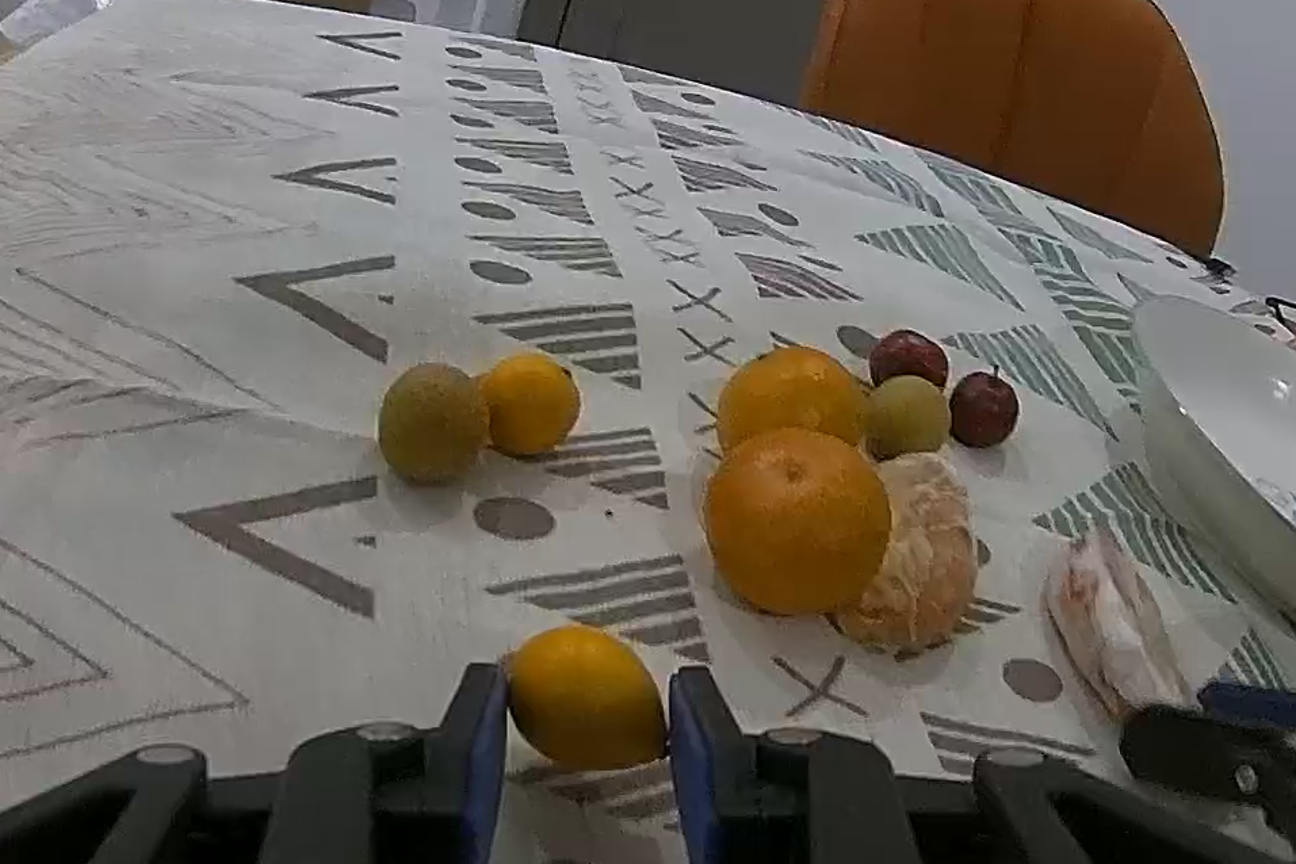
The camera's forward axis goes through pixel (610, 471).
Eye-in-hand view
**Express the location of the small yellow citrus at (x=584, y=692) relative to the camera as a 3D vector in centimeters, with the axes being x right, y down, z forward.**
(-0.2, 3.6, 14.9)

